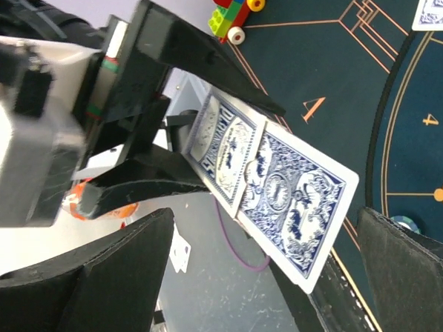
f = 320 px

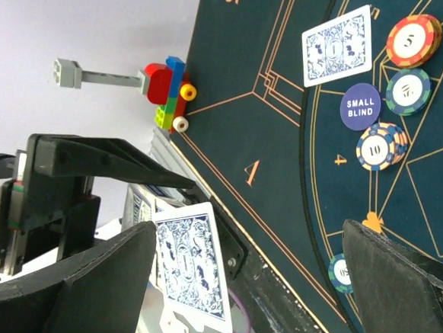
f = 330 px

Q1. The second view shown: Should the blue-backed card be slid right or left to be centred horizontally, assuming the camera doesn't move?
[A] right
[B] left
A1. B

